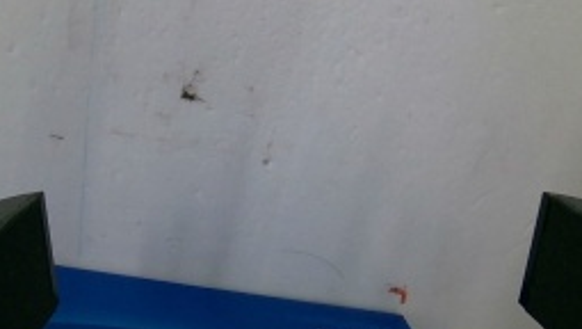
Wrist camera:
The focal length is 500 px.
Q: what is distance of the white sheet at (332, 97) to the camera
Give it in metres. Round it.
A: 0.21 m.
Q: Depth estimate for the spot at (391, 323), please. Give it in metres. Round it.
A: 0.23 m.
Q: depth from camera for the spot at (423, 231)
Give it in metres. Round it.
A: 0.23 m.
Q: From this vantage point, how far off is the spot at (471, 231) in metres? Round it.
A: 0.24 m.
